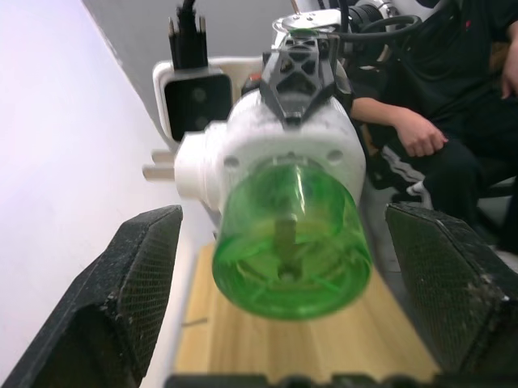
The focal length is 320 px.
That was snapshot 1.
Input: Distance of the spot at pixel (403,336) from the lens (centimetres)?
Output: 29.9 centimetres
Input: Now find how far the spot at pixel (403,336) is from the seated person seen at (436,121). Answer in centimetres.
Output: 85.7 centimetres
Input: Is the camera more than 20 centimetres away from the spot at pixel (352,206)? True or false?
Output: False
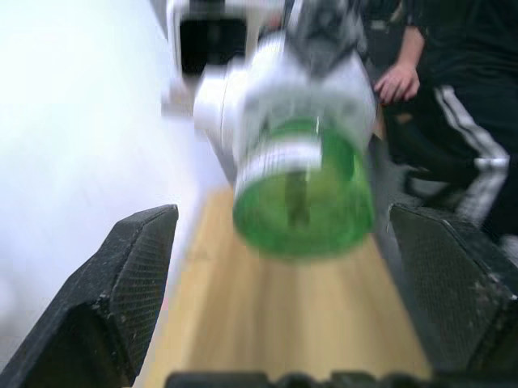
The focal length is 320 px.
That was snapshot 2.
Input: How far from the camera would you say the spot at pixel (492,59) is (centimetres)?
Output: 87.3 centimetres
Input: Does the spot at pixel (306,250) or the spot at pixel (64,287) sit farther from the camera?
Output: The spot at pixel (306,250)
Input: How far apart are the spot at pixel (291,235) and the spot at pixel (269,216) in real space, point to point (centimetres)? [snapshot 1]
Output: 0.8 centimetres
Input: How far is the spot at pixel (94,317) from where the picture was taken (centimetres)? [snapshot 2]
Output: 5.9 centimetres
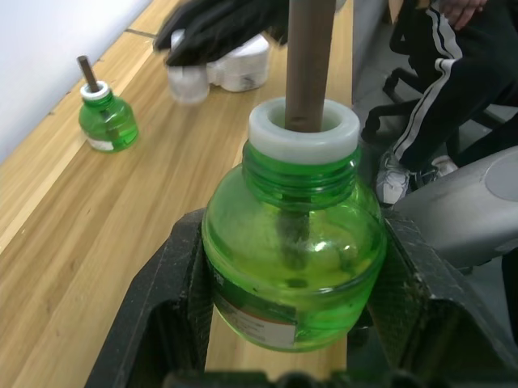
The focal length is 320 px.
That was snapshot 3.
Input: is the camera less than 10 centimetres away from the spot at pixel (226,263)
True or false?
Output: True
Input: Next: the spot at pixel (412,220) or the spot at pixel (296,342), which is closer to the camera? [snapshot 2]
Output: The spot at pixel (412,220)
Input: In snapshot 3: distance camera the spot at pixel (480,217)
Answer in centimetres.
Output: 28.3 centimetres
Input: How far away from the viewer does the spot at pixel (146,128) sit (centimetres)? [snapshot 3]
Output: 29.5 centimetres
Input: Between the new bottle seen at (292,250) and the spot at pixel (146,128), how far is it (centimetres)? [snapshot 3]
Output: 26.5 centimetres
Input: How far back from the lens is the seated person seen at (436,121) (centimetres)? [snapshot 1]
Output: 96.4 centimetres
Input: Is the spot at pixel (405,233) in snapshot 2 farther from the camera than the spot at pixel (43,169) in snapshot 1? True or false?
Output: False
